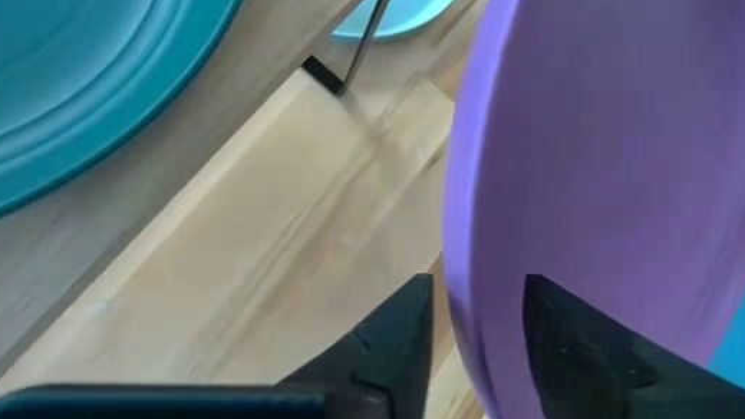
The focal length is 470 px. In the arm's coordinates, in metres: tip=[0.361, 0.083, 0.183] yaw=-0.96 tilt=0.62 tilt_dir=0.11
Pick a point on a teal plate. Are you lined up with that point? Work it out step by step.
Teal plate: pixel (105, 23)
Going straight down, the gripper lands at: (485, 296)
Error right in the picture: about -0.094 m
Error up in the picture: about 0.070 m
Picture right, in the arm's axes = (cos(yaw), sin(yaw)) = (cos(-0.96), sin(-0.96)) = (0.574, -0.819)
Picture up, in the arm's axes = (-sin(yaw), cos(yaw)) = (0.819, 0.574)
Move = error right * picture right + error up * picture up = -0.094 * (0.574, -0.819) + 0.070 * (0.819, 0.574) = (0.003, 0.117) m
New position = tip + move = (0.361, 0.083) + (0.003, 0.117) = (0.364, 0.200) m
Distance to move = sqrt(0.003^2 + 0.117^2) = 0.117 m
Lined up (within 0.02 m)? 0.117 >= 0.02, so no
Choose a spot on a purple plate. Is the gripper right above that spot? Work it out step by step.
Purple plate: pixel (626, 129)
Going straight down, the gripper lands at: (485, 296)
Error right in the picture: about 0.054 m
Error up in the picture: about 0.053 m
Picture right, in the arm's axes = (cos(yaw), sin(yaw)) = (cos(-0.96), sin(-0.96)) = (0.574, -0.819)
Picture up, in the arm's axes = (-sin(yaw), cos(yaw)) = (0.819, 0.574)
Move = error right * picture right + error up * picture up = 0.054 * (0.574, -0.819) + 0.053 * (0.819, 0.574) = (0.074, -0.014) m
New position = tip + move = (0.361, 0.083) + (0.074, -0.014) = (0.435, 0.069) m
Distance to move = sqrt(0.074^2 + (-0.014)^2) = 0.075 m
Lined up (within 0.02 m)? 0.075 >= 0.02, so no
